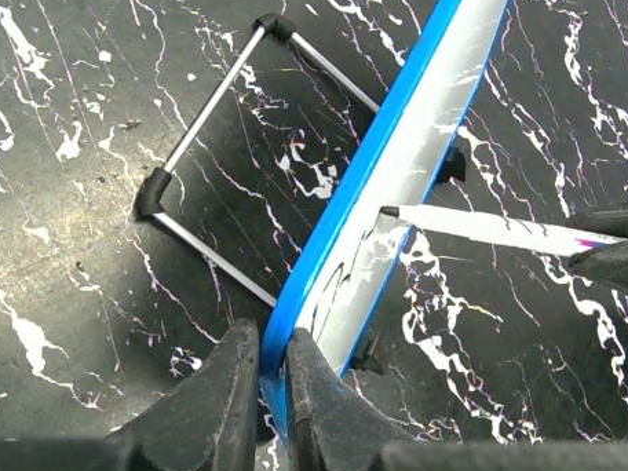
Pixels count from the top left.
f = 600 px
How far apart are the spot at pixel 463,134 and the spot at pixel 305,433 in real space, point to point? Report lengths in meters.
That's roughly 0.393m.
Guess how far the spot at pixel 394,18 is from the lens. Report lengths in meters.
It's 0.429m away.
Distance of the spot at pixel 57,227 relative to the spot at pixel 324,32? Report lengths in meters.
They're about 0.213m apart.
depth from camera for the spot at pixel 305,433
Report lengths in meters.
Approximately 0.081m.
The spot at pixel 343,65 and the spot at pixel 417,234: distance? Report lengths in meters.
Roughly 0.123m in a straight line.
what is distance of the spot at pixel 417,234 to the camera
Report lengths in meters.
Around 0.408m.
